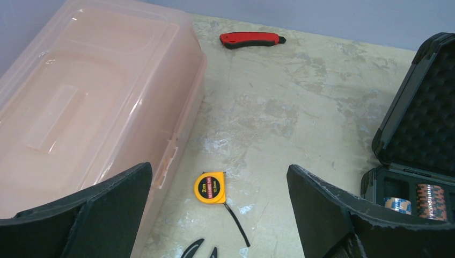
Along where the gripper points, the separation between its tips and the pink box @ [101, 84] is 5.7 in.
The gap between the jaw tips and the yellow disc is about 11.1 in.
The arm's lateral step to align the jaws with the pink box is 5.8 in to the left.
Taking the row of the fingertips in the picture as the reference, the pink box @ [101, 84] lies above it.
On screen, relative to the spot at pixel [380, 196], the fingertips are higher.
